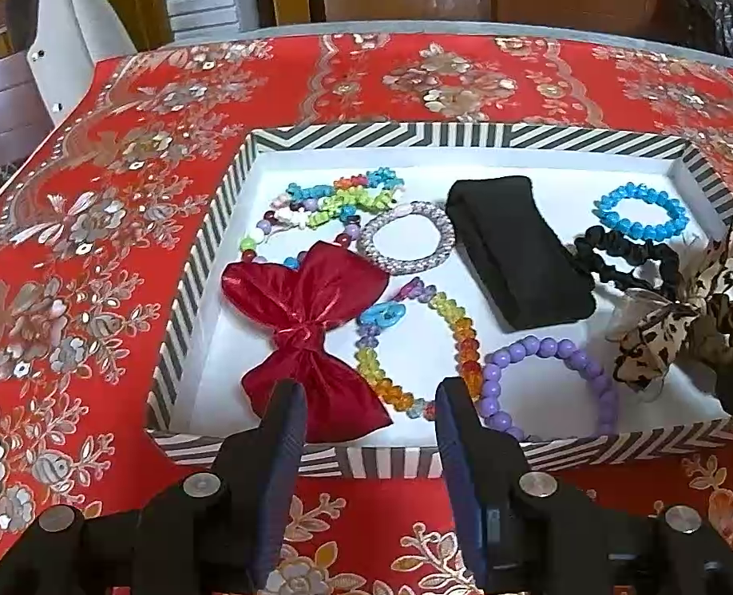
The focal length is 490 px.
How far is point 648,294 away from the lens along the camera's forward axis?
22.8 centimetres

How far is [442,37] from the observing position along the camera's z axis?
20.01 inches

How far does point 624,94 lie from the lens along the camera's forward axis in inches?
16.76

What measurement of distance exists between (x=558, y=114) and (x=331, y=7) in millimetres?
753

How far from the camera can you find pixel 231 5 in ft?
3.23

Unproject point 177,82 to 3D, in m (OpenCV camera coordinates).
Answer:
(-0.217, -0.242, 0.491)

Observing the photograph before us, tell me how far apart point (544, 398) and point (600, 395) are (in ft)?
0.09

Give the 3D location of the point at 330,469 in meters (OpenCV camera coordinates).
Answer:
(-0.015, 0.069, 0.189)

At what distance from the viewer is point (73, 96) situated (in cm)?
79.3

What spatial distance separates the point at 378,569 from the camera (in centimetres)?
17.4

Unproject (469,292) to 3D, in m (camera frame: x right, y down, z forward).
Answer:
(0.055, -0.003, 0.262)

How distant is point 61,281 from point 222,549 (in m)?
0.29

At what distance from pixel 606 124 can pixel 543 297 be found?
0.25m

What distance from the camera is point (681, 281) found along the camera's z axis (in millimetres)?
233

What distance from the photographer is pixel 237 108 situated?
0.43m

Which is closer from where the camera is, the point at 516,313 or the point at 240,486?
the point at 240,486

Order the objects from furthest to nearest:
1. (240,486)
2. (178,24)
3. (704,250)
(178,24) → (704,250) → (240,486)

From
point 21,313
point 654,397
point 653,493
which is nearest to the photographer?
point 653,493

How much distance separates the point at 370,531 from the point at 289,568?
1.44 inches

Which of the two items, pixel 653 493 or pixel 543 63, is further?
pixel 543 63

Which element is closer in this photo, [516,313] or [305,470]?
[305,470]

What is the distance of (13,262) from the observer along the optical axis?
30.7 centimetres

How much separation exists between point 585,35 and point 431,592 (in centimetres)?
67.7
